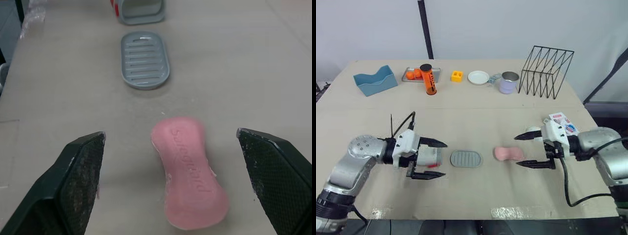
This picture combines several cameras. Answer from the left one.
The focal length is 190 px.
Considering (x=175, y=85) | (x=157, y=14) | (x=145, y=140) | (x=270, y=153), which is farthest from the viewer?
(x=157, y=14)

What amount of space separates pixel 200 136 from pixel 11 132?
7.03 inches

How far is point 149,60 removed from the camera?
237 millimetres

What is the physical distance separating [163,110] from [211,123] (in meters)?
0.051

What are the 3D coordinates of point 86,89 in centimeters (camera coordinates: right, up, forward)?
(-7.7, 3.3, 21.2)

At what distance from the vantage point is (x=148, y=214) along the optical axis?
0.477 feet

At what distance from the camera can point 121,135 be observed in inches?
7.23

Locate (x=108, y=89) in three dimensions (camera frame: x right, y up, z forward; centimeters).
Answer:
(-5.3, 3.3, 21.3)

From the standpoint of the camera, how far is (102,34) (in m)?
0.263

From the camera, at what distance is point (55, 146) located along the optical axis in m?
0.176

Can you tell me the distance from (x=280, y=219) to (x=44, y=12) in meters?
0.368

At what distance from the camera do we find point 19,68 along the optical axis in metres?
0.228

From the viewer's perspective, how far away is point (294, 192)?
6.1 centimetres

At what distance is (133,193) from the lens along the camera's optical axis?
0.154 meters

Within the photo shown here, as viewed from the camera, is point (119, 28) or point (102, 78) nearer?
point (102, 78)

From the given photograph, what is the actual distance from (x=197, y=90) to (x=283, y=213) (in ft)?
0.533

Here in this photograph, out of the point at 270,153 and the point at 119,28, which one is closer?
the point at 270,153

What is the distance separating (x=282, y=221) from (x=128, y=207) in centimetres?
11.0

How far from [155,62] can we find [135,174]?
13.8cm

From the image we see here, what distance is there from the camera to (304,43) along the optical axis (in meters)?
0.270

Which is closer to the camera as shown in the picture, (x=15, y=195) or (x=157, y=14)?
(x=15, y=195)

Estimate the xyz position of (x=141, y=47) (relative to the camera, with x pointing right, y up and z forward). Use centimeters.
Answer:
(-1.9, 9.2, 24.9)

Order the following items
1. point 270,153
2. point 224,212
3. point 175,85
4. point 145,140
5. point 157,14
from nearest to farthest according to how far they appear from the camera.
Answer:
point 270,153 → point 224,212 → point 145,140 → point 175,85 → point 157,14
